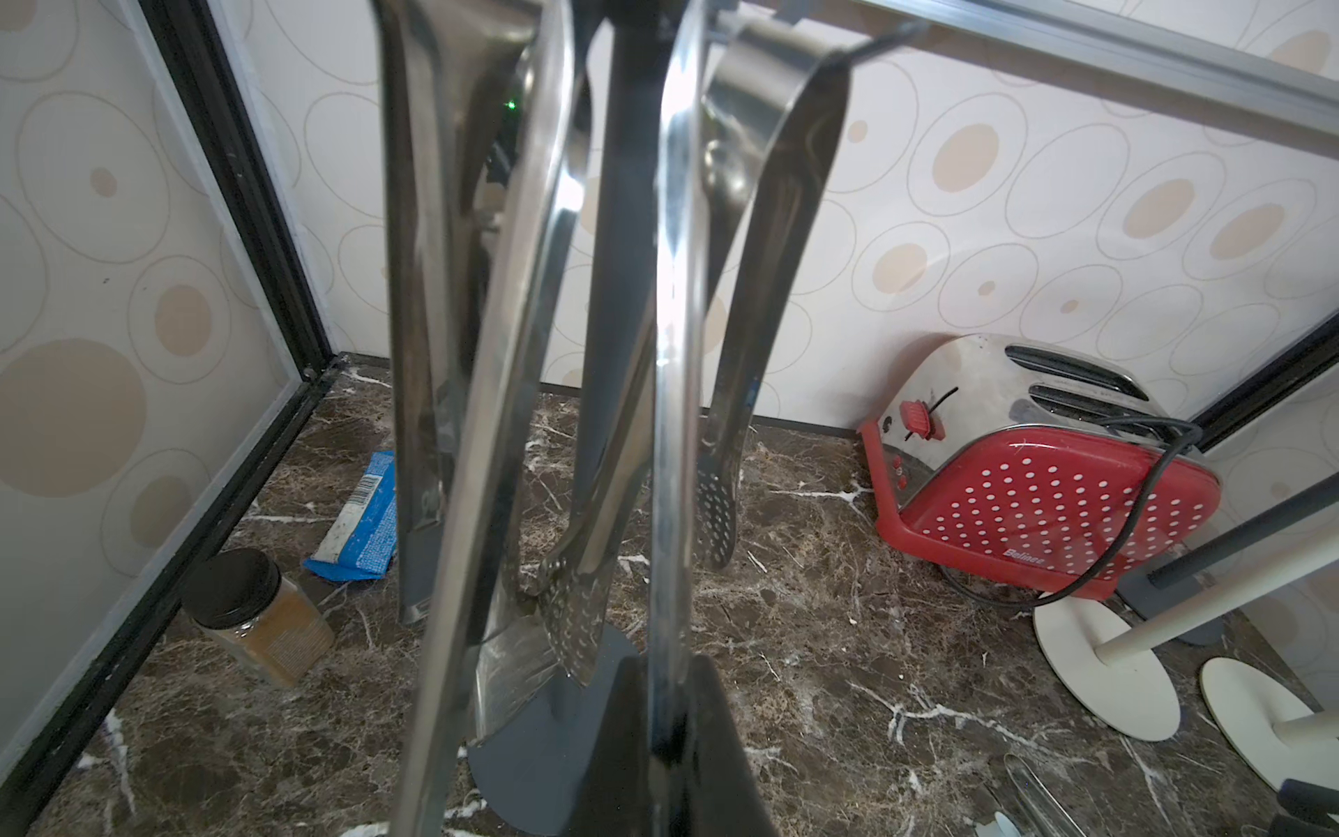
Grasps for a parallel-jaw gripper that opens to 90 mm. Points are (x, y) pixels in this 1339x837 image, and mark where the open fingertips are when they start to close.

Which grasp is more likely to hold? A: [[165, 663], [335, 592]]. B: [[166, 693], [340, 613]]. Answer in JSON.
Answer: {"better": "A", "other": "slips"}

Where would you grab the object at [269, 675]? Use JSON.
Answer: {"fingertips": [[188, 659], [306, 562]]}

